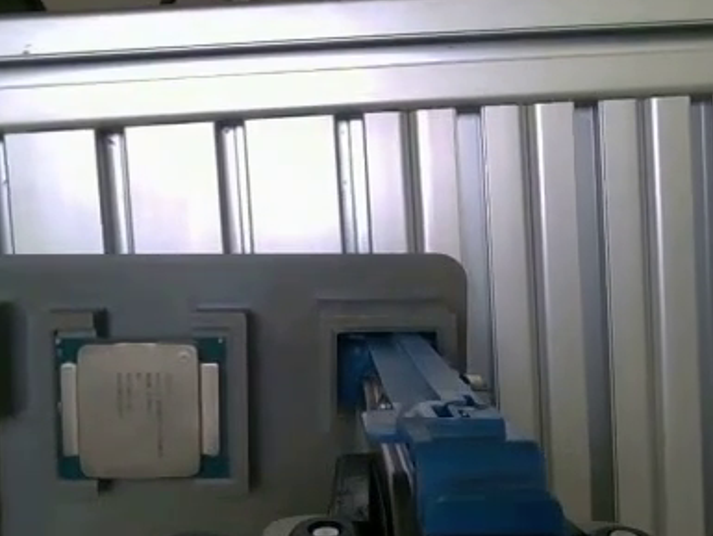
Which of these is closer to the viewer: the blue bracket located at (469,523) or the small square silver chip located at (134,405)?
the blue bracket
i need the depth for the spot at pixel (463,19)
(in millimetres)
243 millimetres
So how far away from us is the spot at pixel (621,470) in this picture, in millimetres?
250 millimetres
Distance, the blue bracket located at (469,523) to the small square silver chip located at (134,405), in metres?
0.145 metres
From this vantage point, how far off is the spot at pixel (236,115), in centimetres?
24.2 centimetres
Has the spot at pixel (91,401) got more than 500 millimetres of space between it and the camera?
no
